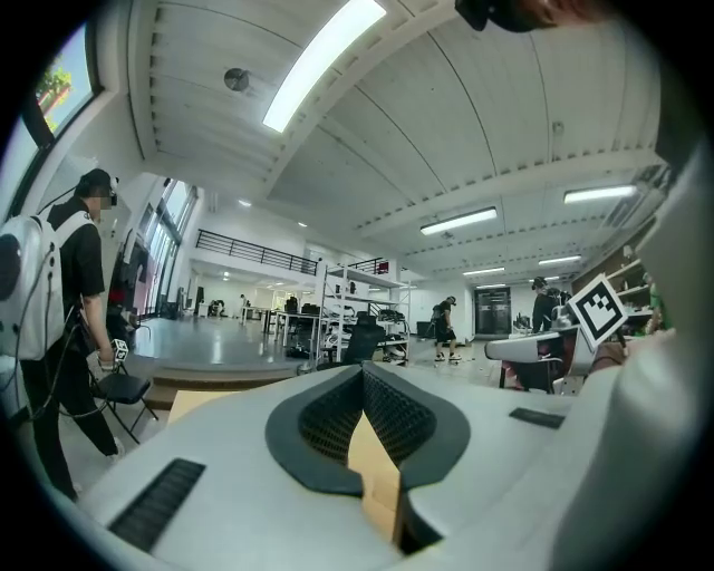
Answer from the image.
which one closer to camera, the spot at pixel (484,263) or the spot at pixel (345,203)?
The spot at pixel (345,203).
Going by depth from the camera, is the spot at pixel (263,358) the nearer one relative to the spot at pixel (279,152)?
Nope.
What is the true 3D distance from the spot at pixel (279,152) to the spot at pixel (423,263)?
4.65 meters.
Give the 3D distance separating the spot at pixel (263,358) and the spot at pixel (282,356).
0.33 meters.
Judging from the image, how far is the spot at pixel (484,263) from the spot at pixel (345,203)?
4.64 meters.
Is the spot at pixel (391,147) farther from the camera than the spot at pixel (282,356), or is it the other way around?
The spot at pixel (282,356).
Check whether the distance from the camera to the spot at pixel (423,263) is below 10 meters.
Yep.
